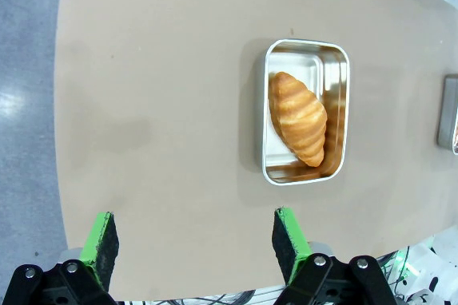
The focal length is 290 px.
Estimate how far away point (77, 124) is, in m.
0.354
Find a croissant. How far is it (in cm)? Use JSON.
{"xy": [297, 114], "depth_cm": 36.5}
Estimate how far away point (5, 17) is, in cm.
103.2
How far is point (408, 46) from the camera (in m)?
0.441
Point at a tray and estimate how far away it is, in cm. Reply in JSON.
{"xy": [319, 63], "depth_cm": 40.3}
